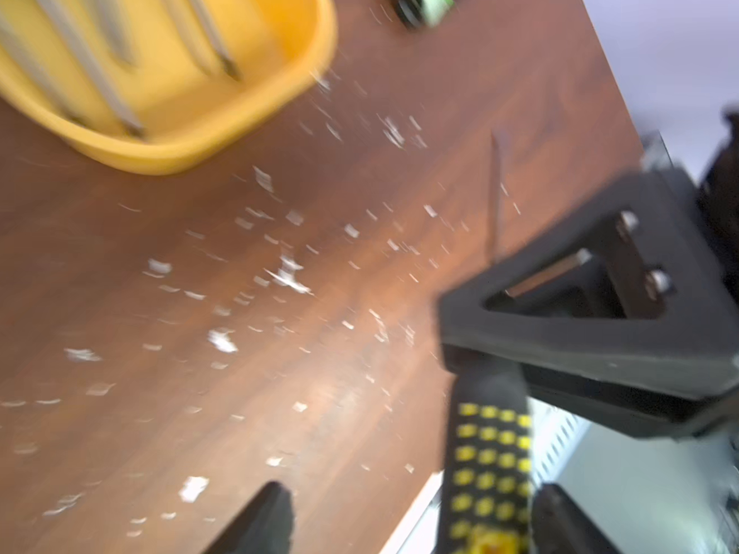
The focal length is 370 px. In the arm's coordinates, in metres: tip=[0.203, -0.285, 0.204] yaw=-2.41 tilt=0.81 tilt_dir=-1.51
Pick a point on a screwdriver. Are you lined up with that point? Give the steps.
Screwdriver: at (491, 458)
Where the gripper would land, going straight down: (255, 391)
Offset right in the image ≈ 0.019 m
Offset up in the image ≈ 0.007 m (as if seen from straight overhead; perspective puts the point's pixel below the landing spot)
Image right, in the arm's axes = (cos(yaw), sin(yaw)) = (cos(-2.41), sin(-2.41)) = (-0.744, -0.668)
Image up, in the arm's axes = (-sin(yaw), cos(yaw)) = (0.668, -0.744)
Move = offset right × image right + offset up × image up = 0.019 × (-0.744, -0.668) + 0.007 × (0.668, -0.744) = (-0.009, -0.018) m
Goal = tip + move = (0.203, -0.285) + (-0.009, -0.018) = (0.194, -0.303) m
Length of the move = √((-0.009)² + (-0.018)²) = 0.02012 m
Lined up (within 0.02 m)? 0.02012 ≥ 0.02, so no
